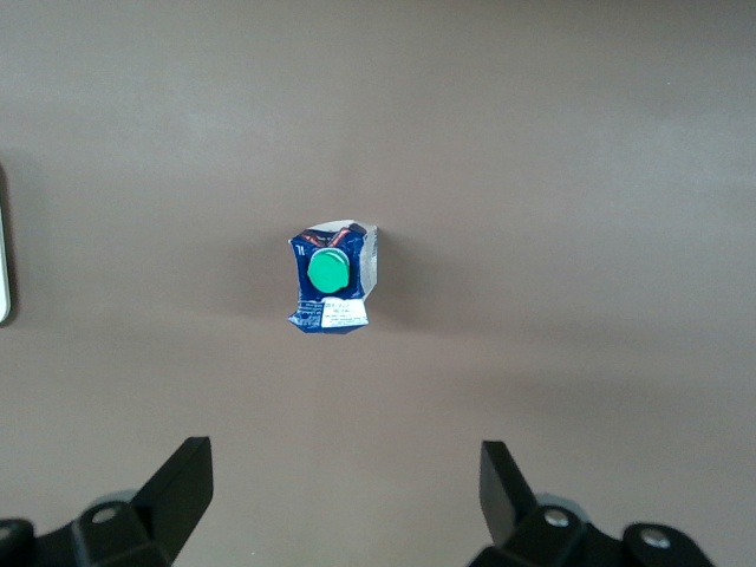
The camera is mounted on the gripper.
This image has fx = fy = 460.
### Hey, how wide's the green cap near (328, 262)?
About 32 millimeters.

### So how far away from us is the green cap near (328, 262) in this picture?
About 346 millimeters.

